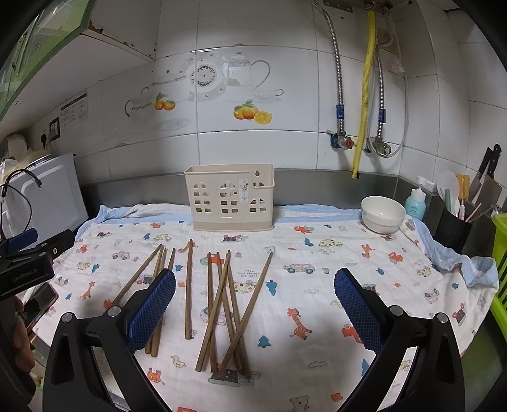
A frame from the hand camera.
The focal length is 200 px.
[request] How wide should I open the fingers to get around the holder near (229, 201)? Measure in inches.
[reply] 7.4 in
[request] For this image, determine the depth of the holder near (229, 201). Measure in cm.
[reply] 42.1 cm
